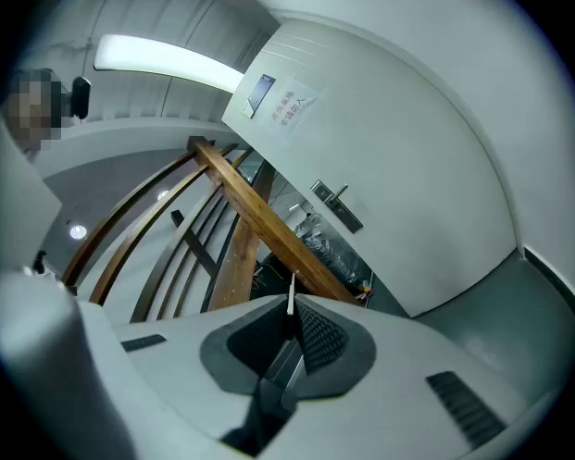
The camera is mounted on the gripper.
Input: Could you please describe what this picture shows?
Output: A tilted wide-angle view from a gripper shows a pale door with a handle and a paper notice, a wooden railing-like structure, a long ceiling light, and a person with a blurred face at the left edge.
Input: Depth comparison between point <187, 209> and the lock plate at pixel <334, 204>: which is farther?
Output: point <187, 209>
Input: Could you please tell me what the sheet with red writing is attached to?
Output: It is on the pale door.
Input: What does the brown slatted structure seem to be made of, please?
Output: It seems to be made of wood.
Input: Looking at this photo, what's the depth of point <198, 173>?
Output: 90 centimeters
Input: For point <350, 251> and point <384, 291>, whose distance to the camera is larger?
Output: point <350, 251>
